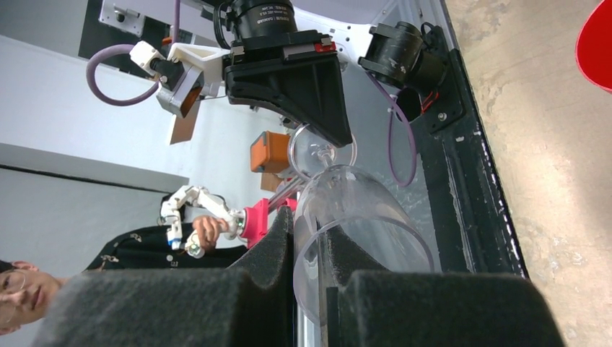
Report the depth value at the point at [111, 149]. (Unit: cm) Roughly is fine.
I'd say 238 centimeters.
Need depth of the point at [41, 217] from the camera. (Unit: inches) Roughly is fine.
The depth is 87 inches.
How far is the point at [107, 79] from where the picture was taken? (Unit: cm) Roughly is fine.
Roughly 255 centimeters.
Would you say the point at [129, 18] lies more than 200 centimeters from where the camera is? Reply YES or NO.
NO
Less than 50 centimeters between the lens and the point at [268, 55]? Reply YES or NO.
YES
